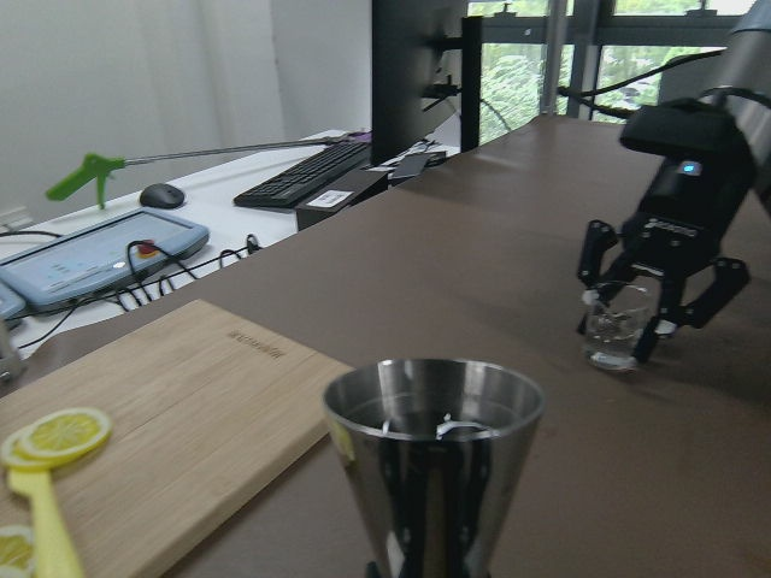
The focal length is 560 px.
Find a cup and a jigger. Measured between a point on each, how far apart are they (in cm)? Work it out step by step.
Cup: at (606, 301), depth ≈ 46.8 cm
Jigger: at (422, 475), depth ≈ 14.8 cm
Gap across the image ≈ 17.9 cm
Depth gap = 46.8 - 14.8 = 32.0 cm
Straight-line distance = sqrt(gap across the image^2 + depth gap^2) = sqrt(17.9^2 + 32.0^2) = 36.7 cm
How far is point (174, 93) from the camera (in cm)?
247.1
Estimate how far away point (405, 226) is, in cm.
77.1
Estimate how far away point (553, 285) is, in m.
0.605
